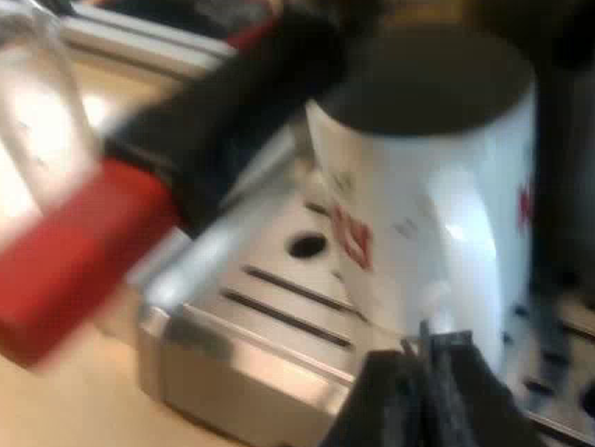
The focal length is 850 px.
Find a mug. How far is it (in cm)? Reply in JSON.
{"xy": [425, 138], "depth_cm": 25.9}
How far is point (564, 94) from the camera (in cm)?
32.3
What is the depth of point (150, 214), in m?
0.193
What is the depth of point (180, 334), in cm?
35.0
